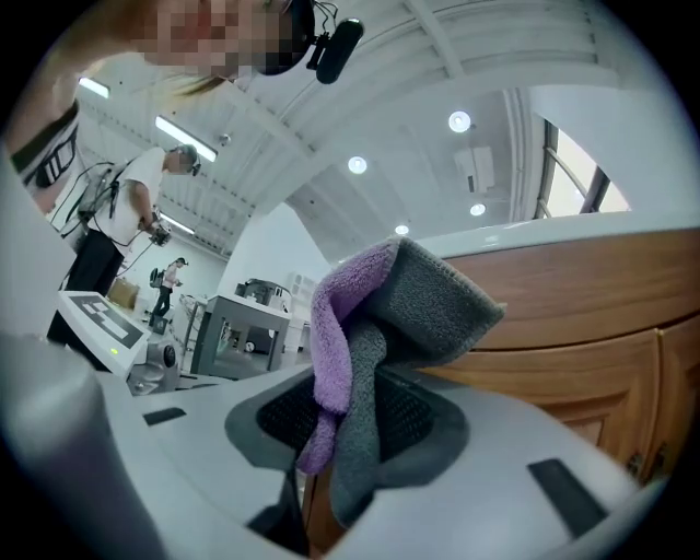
Operator: What distance is pixel (353, 352) from the camera at (meters)? No need to be exact.
Robot: roughly 0.1 m
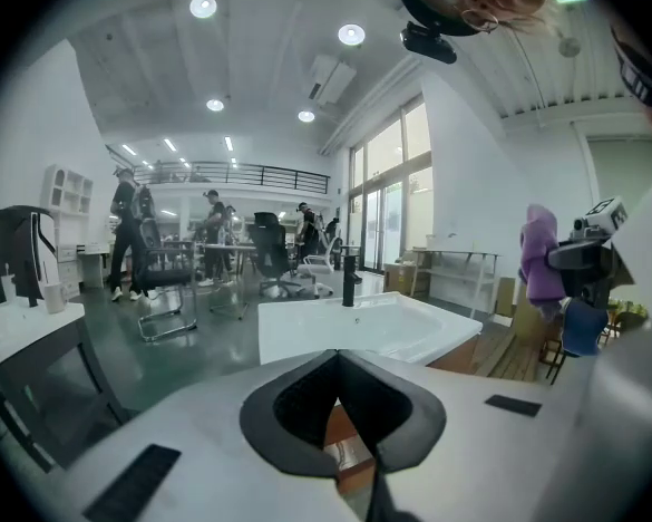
Operator: What distance is pixel (405, 119) from the camera at (meters)? No need to be exact.
Robot: roughly 3.1 m
